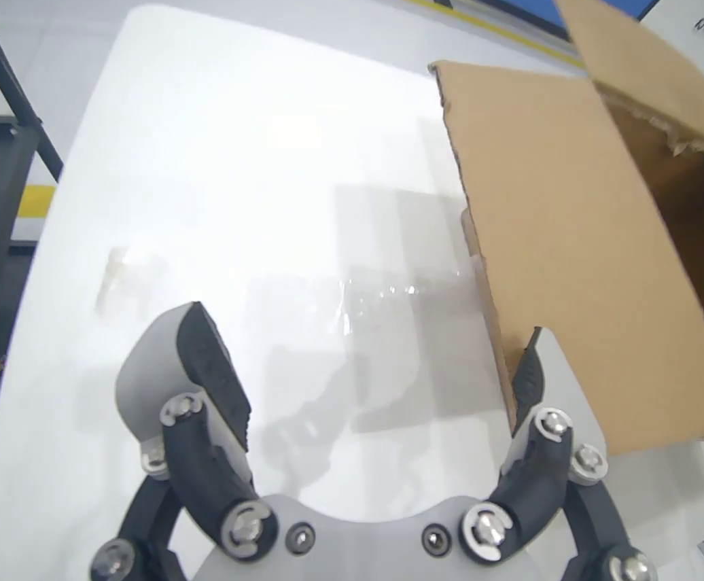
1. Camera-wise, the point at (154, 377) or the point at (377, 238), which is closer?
the point at (154, 377)
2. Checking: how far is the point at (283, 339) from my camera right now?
9.5 inches
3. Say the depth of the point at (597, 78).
8.3 inches
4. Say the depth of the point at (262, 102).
13.0 inches
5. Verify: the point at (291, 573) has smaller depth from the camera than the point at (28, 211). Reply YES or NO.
YES
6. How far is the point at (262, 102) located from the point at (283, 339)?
9.5 inches
